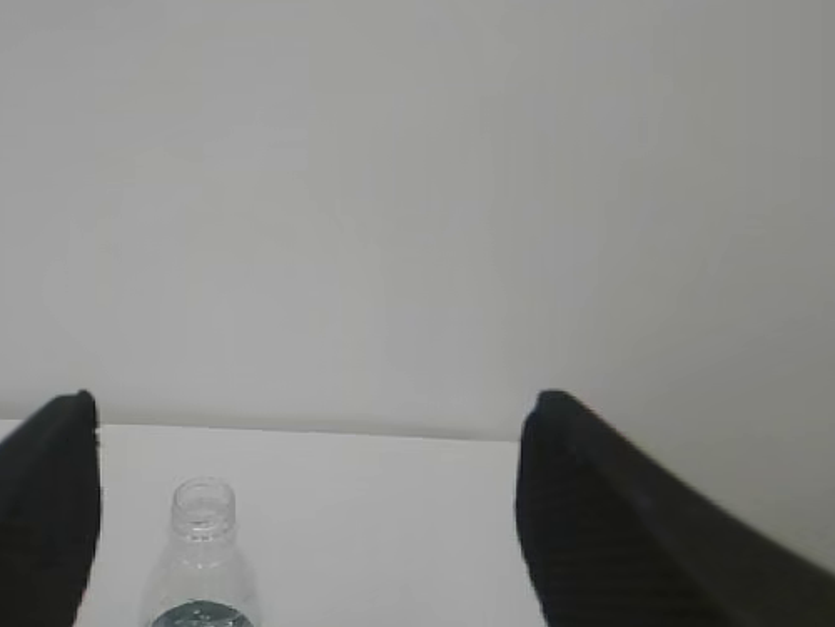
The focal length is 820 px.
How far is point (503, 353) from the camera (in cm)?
70.1
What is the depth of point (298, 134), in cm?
61.4
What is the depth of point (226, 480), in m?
0.66
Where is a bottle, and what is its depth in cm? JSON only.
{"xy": [204, 582], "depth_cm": 38.8}
